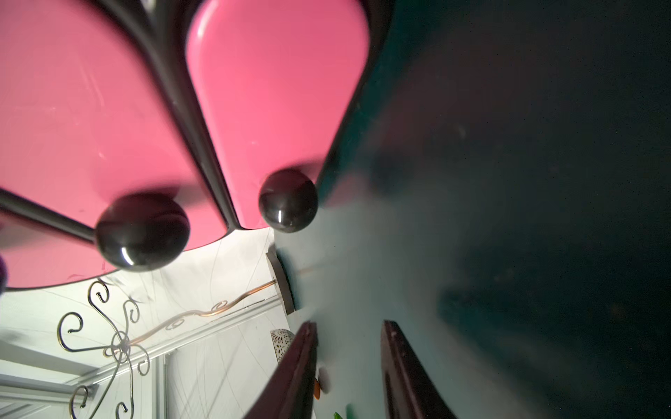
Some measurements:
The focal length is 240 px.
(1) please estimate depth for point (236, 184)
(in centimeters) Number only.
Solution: 11.3
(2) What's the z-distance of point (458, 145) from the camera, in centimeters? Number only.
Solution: 6.7
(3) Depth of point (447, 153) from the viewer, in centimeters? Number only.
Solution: 7.0
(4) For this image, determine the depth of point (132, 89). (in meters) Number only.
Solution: 0.059
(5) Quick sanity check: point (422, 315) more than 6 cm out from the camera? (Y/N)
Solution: Y
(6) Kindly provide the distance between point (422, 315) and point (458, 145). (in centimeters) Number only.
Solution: 6.8
